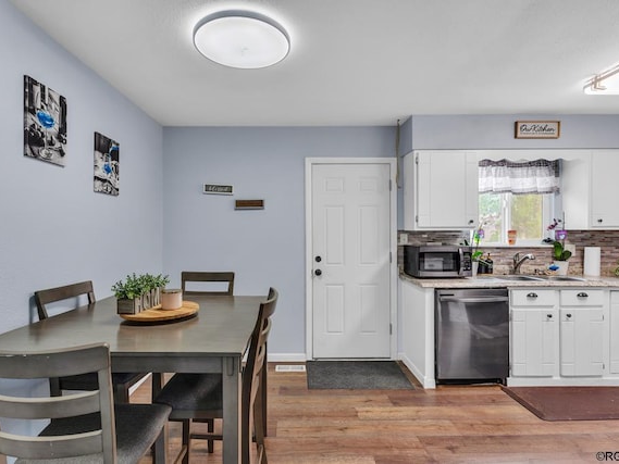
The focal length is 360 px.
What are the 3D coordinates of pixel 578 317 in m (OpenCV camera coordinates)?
(2.32, 0.74, 3.19)

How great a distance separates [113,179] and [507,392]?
3.64m

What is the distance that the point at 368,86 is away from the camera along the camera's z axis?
2746mm

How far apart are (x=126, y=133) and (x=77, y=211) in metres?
0.99

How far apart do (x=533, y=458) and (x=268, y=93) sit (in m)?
3.06

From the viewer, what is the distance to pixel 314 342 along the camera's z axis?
376 centimetres

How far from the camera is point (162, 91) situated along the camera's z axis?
278cm

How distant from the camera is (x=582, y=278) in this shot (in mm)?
3441

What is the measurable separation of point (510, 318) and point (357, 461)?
191 centimetres

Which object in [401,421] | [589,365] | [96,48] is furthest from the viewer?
[589,365]

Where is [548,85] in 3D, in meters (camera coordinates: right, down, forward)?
(1.82, -1.12, 2.80)

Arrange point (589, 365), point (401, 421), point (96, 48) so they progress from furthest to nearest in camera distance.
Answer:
point (589, 365) > point (401, 421) > point (96, 48)

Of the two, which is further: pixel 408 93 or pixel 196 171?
pixel 196 171

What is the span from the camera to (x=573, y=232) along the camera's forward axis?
3.77m

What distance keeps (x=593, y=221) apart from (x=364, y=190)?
214 cm

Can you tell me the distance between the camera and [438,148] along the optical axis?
3.45m

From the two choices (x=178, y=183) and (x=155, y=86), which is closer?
(x=155, y=86)

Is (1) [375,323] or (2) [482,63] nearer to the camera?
(2) [482,63]

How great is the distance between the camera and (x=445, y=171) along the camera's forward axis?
11.3 feet

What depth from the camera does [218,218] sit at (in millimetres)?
3719

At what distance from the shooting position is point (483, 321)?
3.15m

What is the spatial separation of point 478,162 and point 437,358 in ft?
6.09

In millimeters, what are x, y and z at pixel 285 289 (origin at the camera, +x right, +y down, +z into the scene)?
(-259, 610, 3748)
